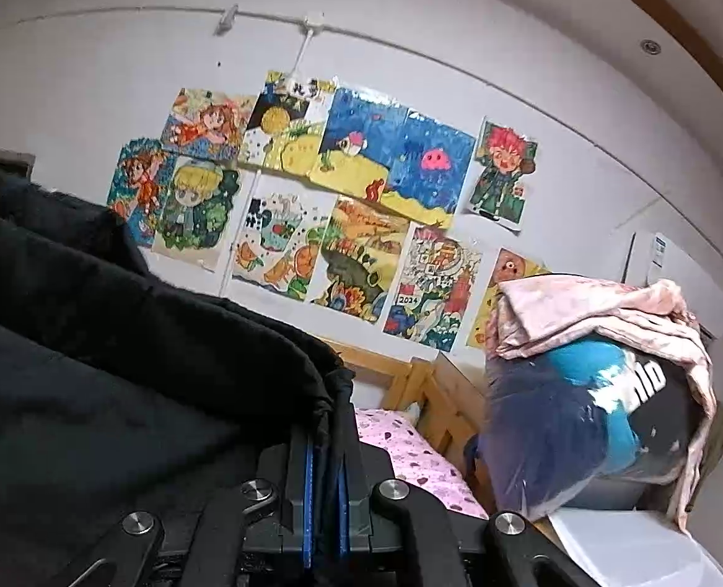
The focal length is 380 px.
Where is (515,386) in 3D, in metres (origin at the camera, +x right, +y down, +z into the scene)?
(0.262, 0.150, 0.593)

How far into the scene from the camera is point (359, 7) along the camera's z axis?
1154 mm

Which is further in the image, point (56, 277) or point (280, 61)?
point (280, 61)

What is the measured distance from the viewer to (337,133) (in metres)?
1.215

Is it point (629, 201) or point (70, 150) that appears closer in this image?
point (70, 150)

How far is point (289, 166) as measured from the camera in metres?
1.215

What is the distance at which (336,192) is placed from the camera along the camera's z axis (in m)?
1.243

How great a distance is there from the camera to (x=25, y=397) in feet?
0.283

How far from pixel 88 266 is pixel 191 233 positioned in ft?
4.044

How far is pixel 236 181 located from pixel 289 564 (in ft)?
4.246

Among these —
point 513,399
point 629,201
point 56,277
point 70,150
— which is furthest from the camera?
point 629,201

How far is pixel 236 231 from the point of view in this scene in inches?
48.52

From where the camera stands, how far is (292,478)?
3.10 inches

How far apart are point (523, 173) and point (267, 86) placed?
96.1 centimetres

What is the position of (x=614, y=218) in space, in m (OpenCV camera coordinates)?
(1.068, -0.327, 1.330)

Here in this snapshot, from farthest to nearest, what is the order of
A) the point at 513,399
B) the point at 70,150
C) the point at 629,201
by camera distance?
the point at 629,201 > the point at 70,150 > the point at 513,399

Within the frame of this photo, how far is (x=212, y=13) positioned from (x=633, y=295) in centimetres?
159.6

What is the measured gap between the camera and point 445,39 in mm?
1195

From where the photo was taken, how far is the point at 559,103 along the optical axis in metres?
1.255

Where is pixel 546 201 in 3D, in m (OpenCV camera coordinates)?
(0.703, -0.351, 1.301)

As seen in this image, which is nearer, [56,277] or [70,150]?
[56,277]

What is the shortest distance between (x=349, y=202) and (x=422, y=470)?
896 millimetres

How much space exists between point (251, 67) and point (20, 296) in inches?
53.44
